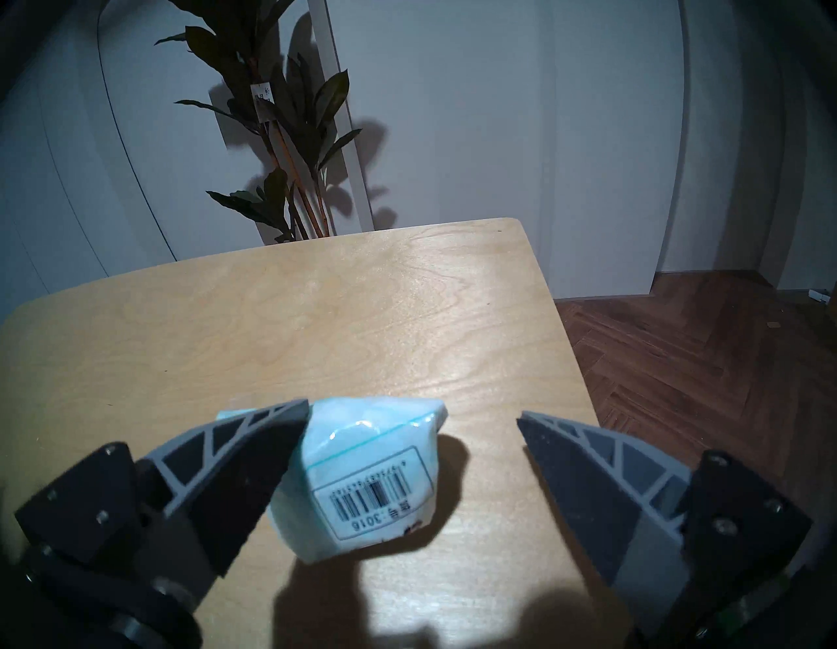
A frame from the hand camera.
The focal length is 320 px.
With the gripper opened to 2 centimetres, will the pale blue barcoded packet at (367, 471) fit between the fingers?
nope
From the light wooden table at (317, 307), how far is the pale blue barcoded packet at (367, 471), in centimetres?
~18.3 centimetres
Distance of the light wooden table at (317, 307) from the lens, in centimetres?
~25.6 centimetres
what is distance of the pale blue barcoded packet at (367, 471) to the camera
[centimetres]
~9.6 centimetres
